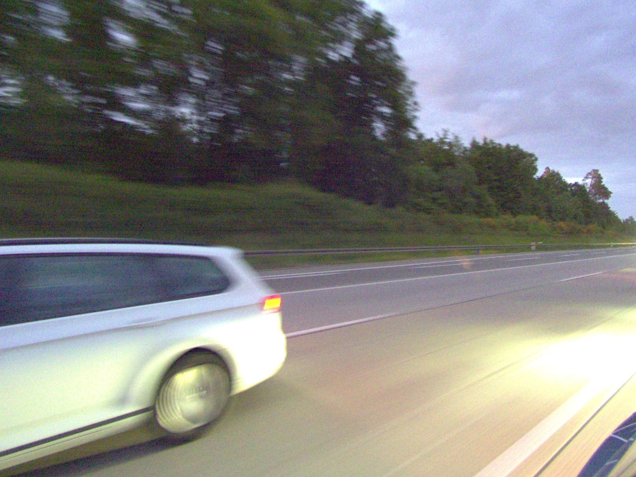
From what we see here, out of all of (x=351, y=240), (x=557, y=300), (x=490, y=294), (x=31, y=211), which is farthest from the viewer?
(x=351, y=240)

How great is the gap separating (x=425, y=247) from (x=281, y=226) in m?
12.9

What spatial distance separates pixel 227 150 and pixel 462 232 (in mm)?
30988

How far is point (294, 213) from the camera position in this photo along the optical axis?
96.4 feet

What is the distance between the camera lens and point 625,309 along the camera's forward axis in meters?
8.82

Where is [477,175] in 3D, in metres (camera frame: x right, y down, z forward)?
(25.30, -9.63, 65.46)

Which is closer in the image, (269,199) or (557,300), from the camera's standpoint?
(557,300)

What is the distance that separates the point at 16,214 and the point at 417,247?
2609 cm

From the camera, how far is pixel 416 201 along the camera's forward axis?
59.8m

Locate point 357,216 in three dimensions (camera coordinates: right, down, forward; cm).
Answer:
(327, -173, 3371)

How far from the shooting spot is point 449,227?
4820 centimetres

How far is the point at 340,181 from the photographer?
4559 centimetres

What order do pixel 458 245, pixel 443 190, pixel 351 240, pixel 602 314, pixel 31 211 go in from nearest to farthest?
pixel 602 314
pixel 31 211
pixel 351 240
pixel 458 245
pixel 443 190

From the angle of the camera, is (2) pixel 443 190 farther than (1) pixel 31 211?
Yes

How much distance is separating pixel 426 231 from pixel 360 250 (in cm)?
1915

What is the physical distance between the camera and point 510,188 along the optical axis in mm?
80743

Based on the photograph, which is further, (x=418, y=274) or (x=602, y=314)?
(x=418, y=274)

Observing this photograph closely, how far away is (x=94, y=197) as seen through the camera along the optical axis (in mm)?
19100

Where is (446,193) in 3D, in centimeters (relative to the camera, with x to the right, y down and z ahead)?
(1968, -674, 6339)

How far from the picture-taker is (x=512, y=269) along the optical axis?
19647mm

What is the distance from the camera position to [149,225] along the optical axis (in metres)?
21.0

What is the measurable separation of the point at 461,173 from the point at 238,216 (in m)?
48.6

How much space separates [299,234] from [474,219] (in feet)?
112
